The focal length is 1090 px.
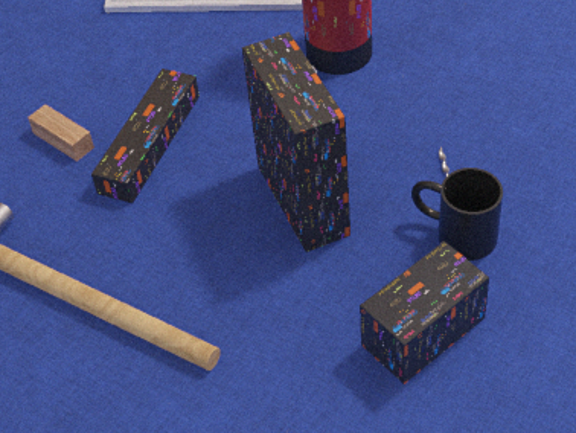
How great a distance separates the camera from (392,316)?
107.5 cm

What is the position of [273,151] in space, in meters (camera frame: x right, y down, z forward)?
(-0.016, -0.071, 1.202)

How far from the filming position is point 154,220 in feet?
4.18

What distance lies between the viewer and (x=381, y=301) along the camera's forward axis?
108.8cm

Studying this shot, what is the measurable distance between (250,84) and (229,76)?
236 mm

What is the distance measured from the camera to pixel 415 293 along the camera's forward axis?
1.09 metres

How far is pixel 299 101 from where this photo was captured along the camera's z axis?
1.11 metres

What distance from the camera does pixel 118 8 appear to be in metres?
1.51

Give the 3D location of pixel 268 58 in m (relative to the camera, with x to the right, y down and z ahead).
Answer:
(-0.020, -0.167, 1.154)

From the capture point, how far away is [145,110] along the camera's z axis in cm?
133.9

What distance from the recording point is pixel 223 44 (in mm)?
1464
